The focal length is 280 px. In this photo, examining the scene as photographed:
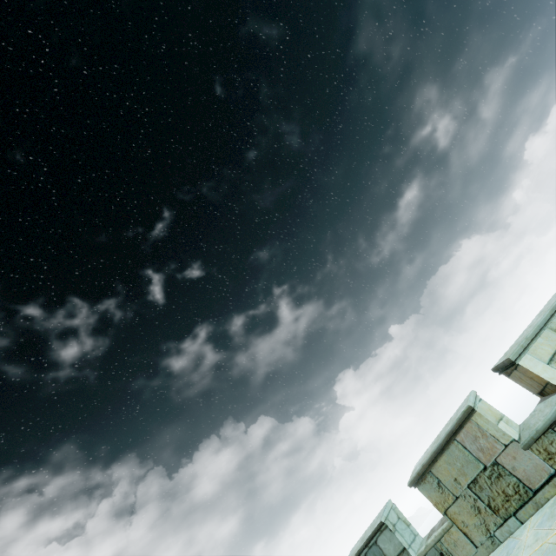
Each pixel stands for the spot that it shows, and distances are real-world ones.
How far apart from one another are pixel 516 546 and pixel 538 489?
897mm

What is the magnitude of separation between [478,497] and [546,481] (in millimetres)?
1160

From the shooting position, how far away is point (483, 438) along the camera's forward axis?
4898mm

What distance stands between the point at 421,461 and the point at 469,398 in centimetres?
180

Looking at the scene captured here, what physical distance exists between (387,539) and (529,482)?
3.51m

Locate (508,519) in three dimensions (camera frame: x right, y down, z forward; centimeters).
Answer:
(385, 403, 464)

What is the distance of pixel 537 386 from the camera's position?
492 cm

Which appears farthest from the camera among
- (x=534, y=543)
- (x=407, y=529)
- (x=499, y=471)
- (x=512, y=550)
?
(x=407, y=529)

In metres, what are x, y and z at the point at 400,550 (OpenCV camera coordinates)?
(2.64, 5.88, 6.00)

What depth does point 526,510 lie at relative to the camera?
447 cm

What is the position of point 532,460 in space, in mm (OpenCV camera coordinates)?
(4042, 2895, 4422)

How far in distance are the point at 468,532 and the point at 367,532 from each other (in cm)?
277

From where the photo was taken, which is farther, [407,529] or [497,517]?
[407,529]

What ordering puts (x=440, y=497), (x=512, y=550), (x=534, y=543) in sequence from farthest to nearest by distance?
(x=440, y=497) > (x=512, y=550) > (x=534, y=543)

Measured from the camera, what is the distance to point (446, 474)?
17.5 feet

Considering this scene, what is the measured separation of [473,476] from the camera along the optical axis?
5.01 m

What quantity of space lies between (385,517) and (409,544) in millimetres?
600

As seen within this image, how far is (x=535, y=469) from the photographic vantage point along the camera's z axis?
14.4 feet

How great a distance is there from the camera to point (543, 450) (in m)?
4.32

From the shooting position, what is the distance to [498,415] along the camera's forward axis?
5.04 meters

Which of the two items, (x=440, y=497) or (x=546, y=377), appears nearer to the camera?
(x=546, y=377)

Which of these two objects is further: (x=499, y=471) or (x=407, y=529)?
(x=407, y=529)

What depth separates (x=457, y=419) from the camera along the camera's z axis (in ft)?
16.9
